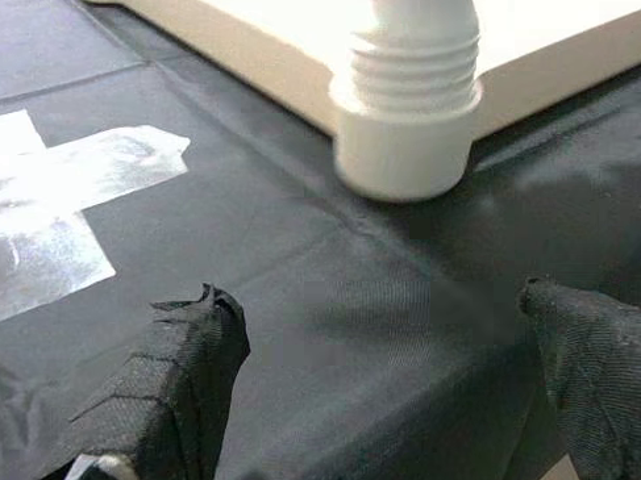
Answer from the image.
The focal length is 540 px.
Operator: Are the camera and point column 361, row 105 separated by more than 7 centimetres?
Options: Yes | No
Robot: Yes
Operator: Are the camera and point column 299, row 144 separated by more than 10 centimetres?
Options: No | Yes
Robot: Yes
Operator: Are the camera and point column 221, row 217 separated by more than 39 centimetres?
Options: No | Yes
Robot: No
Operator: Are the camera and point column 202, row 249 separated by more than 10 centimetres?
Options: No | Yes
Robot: Yes
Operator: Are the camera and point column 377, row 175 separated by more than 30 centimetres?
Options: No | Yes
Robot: No
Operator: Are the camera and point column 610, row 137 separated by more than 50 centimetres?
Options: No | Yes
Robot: No
